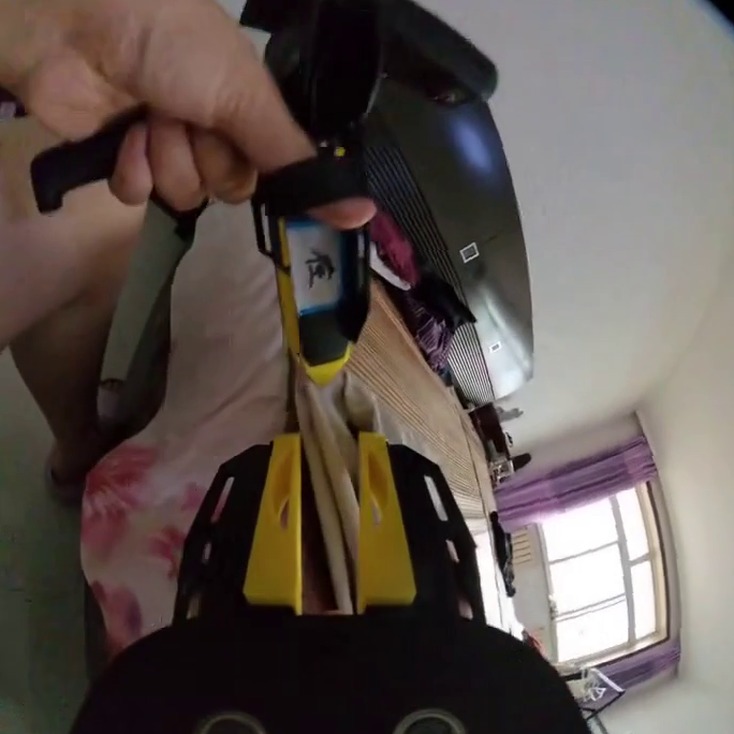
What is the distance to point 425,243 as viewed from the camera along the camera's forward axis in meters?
1.385

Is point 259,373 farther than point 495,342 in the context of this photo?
No

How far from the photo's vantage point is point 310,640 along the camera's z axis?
3.9 centimetres

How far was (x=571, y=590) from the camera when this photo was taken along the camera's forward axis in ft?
11.527

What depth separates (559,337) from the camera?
2.282 metres

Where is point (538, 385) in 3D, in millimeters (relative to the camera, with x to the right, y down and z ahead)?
(1748, 153, 2887)

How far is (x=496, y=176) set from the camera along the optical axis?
1.196 m

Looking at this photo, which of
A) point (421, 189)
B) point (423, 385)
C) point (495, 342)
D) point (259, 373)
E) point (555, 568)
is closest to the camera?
point (259, 373)

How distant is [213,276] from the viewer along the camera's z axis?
17.22 inches

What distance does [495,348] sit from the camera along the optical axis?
2.185 m

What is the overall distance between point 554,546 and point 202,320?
5754 mm

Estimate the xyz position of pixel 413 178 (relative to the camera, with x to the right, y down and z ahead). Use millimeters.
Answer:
(207, -771, 1139)

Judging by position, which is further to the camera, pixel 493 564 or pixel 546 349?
pixel 546 349

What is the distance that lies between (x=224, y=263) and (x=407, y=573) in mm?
504

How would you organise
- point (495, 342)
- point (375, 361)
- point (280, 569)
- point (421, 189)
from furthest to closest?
point (495, 342) → point (421, 189) → point (375, 361) → point (280, 569)

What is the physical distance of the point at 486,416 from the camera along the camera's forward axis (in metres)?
3.032

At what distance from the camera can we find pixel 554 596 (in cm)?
360.0

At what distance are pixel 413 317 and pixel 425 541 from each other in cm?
110.0

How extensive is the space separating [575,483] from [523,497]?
3.025ft

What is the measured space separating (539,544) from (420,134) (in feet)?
18.209

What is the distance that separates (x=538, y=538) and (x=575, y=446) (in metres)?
1.635

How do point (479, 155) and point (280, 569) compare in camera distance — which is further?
point (479, 155)

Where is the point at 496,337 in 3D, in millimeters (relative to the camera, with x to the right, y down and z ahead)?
(917, -219, 2092)
